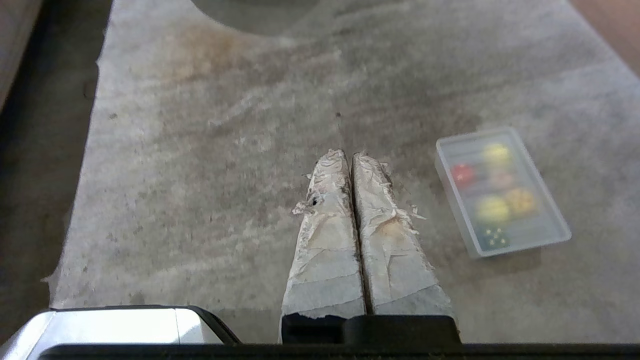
Which object lies further away from the lens, the box near x=452, y=200 or the spot at pixel x=235, y=74? Answer in a sentence.
Between the box near x=452, y=200 and the spot at pixel x=235, y=74, the more distant from the lens is the spot at pixel x=235, y=74.

farther from camera: the spot at pixel x=153, y=142 or the spot at pixel x=160, y=24? Answer in a sentence.
Between the spot at pixel x=153, y=142 and the spot at pixel x=160, y=24, the object deeper in the scene is the spot at pixel x=160, y=24.

Guess how far the spot at pixel x=459, y=297 is from the lens. (in inches) Answer in a sentence.
The spot at pixel x=459, y=297 is at a depth of 25.4 inches.

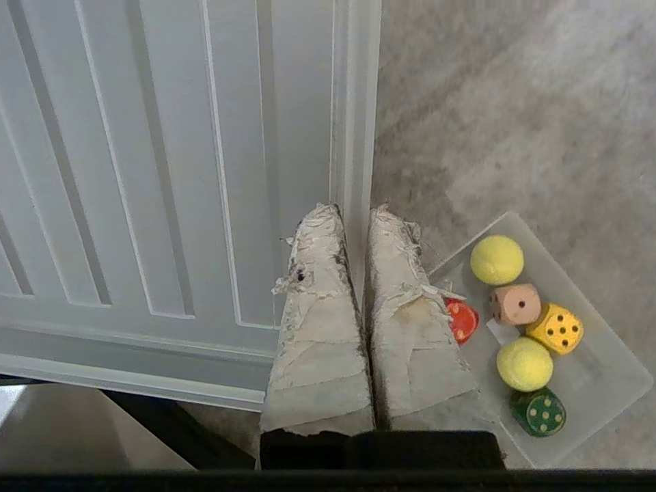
Which object lies further away from the lens, the yellow die near x=555, y=328 or the spot at pixel x=37, y=424? Answer in a sentence.
Between the yellow die near x=555, y=328 and the spot at pixel x=37, y=424, the more distant from the lens is the yellow die near x=555, y=328.

Guess how far the spot at pixel x=96, y=398 is from the lens. (in inches) Answer in a sentence.
The spot at pixel x=96, y=398 is at a depth of 14.3 inches.

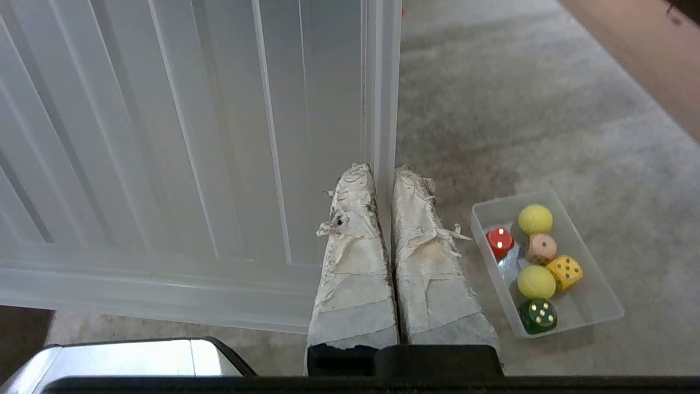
Which object lies further away from the lens, the spot at pixel x=529, y=207 or the spot at pixel x=506, y=122? Answer in a sentence.
Between the spot at pixel x=529, y=207 and the spot at pixel x=506, y=122, the more distant from the lens is the spot at pixel x=506, y=122.

Guess how far the spot at pixel x=517, y=360 is from the lens. (in inches) Answer in a sentence.
The spot at pixel x=517, y=360 is at a depth of 25.0 inches.

